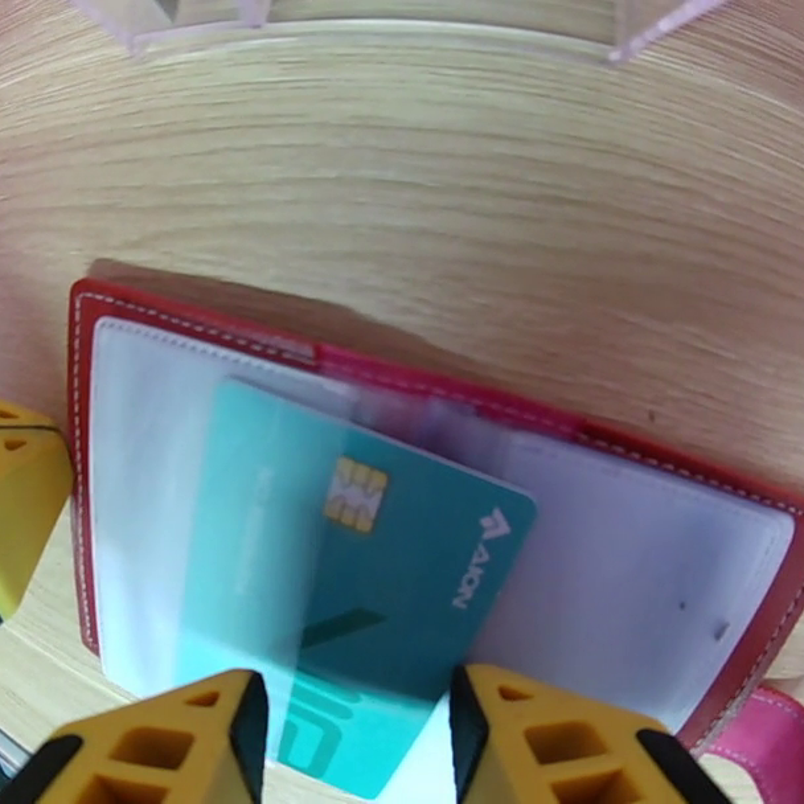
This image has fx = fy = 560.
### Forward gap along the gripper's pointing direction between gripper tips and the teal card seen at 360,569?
approx. 0.9 cm

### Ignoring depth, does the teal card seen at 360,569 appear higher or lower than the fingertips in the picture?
higher

